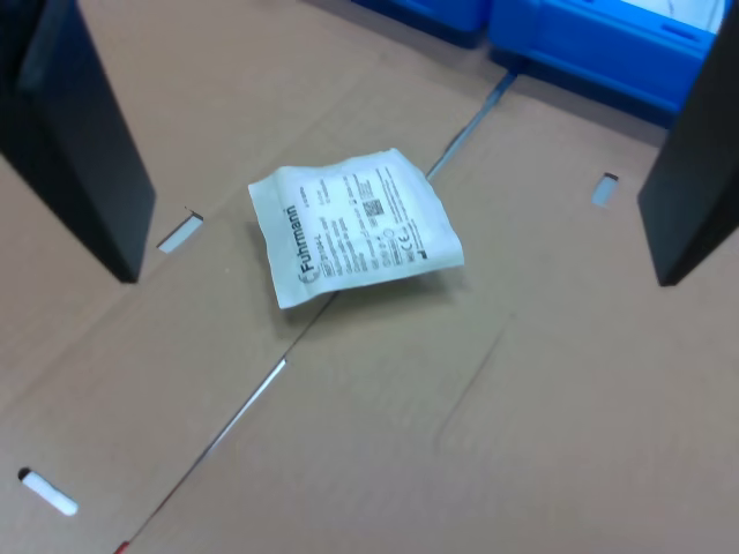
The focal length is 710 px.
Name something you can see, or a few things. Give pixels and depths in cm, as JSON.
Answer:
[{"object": "packet", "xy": [352, 225], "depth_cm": 32.2}]

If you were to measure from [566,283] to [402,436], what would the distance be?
119 millimetres

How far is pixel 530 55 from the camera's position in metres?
0.432

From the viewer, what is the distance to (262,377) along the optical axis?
11.76 inches

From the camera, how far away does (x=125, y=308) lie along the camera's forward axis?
0.314 m

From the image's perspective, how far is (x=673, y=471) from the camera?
0.291m

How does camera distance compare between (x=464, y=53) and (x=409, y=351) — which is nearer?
(x=409, y=351)

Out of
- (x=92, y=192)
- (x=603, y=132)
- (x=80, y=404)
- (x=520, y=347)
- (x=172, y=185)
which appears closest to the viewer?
(x=92, y=192)

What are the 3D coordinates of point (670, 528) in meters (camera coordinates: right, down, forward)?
(0.114, 0.097, 0.276)

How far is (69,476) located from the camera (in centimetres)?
26.6

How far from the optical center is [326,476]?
0.901ft

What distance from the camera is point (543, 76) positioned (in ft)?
1.480

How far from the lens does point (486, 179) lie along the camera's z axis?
0.391 m

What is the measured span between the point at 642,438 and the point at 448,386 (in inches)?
3.25

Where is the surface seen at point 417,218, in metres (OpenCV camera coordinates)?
(0.021, -0.026, 0.326)

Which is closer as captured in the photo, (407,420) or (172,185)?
(407,420)

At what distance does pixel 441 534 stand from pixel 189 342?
13.0cm

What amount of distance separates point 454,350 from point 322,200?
9.1cm
